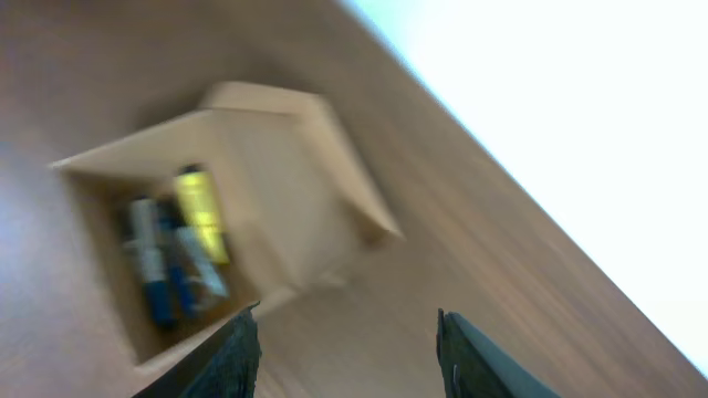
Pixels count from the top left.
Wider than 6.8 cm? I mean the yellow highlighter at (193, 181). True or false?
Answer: False.
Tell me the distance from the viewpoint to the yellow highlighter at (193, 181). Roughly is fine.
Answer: Around 41 cm.
